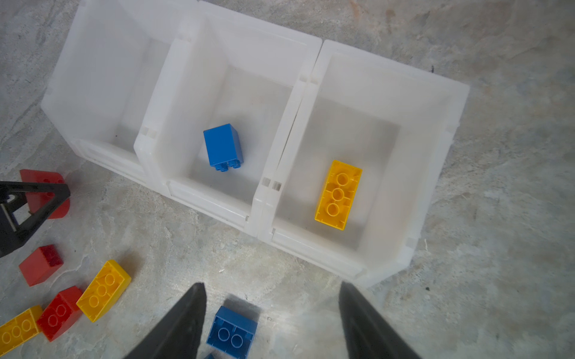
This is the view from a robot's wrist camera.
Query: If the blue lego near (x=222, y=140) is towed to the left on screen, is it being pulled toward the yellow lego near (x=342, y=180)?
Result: no
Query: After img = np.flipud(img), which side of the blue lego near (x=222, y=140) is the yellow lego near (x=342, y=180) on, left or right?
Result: right
